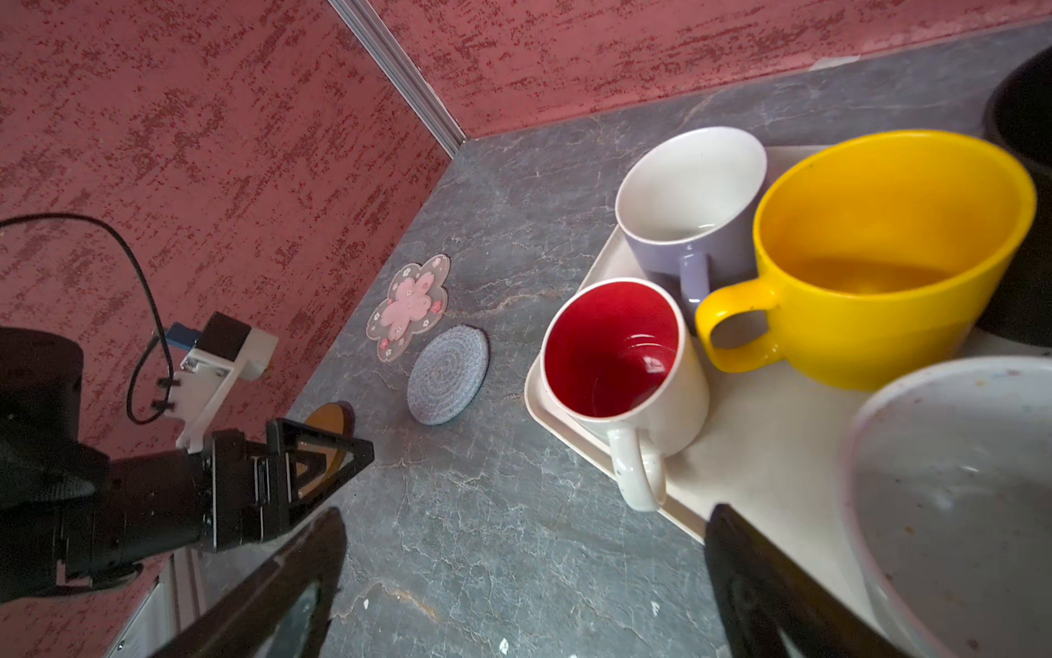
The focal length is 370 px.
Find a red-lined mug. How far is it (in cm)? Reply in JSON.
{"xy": [622, 375], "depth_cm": 26.8}
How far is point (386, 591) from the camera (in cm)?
30.7
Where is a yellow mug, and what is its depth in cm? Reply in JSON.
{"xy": [893, 225], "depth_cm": 18.2}
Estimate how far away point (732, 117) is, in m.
0.35
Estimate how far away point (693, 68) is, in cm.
40.7
